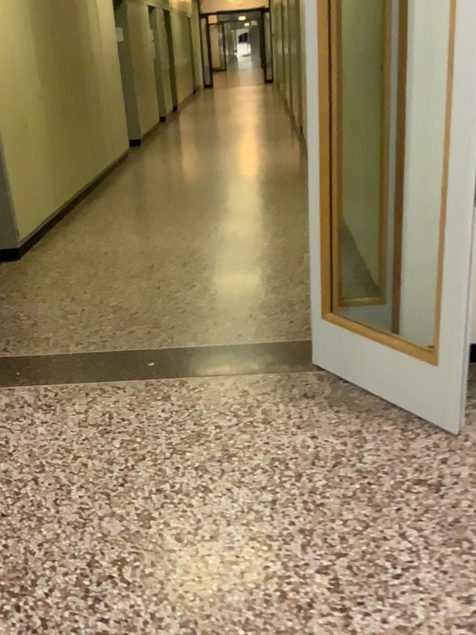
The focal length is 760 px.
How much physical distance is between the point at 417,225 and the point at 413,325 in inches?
17.7

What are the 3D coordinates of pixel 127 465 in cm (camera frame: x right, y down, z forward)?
(-43, 57, 291)

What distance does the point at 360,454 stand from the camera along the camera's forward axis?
289 cm

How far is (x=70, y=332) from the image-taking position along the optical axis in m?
4.33

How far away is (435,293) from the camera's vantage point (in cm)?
283

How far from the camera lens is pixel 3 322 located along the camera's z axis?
4.56 meters

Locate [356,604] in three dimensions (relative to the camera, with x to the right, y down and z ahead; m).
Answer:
(0.34, 0.81, 2.10)

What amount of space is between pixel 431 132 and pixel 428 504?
158 centimetres

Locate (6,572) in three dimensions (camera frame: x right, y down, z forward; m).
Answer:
(-0.73, 0.80, 2.32)

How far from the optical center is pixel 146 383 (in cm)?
363

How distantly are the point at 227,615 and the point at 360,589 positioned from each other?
39 centimetres

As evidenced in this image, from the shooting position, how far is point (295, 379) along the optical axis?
3.59 metres

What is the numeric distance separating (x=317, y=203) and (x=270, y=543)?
5.47 ft

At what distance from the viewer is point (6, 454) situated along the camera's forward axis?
120 inches

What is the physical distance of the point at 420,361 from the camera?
3036 millimetres

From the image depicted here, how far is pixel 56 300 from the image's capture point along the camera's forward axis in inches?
192

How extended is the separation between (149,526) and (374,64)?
2175 millimetres

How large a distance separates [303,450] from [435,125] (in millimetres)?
1432
